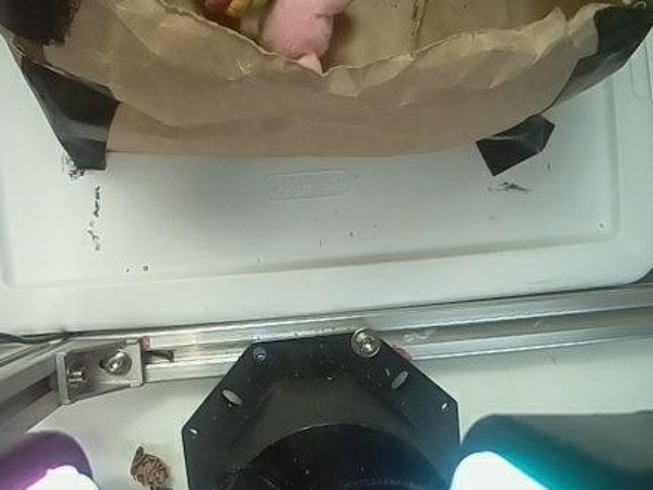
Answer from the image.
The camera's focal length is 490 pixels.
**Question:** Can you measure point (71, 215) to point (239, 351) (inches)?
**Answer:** 5.2 in

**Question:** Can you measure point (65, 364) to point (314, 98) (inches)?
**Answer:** 8.4 in

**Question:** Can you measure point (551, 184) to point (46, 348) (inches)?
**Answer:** 12.6 in

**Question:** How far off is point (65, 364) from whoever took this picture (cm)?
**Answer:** 26.3 cm

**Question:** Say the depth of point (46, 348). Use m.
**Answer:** 0.270 m

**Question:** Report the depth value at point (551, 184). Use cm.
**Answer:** 31.2 cm

